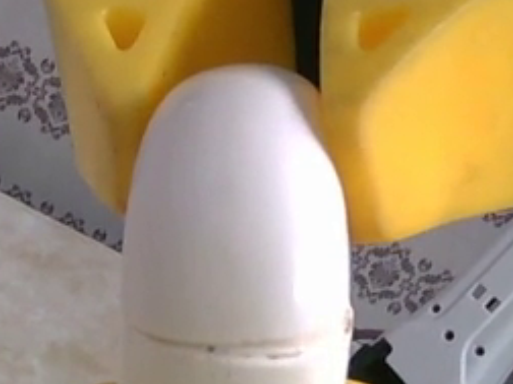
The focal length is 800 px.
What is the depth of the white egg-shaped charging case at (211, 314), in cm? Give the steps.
Actual size ≈ 2.0 cm
Edge pixels: (122, 311), (350, 321)
Size in the image = √((350 − 122)² + (321 − 311)²) = 228 px
Distance = focal length × actual size ÷ size in the image = 800 × 2.0 ÷ 228 = 7.0 cm
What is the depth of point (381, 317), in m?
0.819
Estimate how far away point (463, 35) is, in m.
0.079
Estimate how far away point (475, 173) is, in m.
0.086
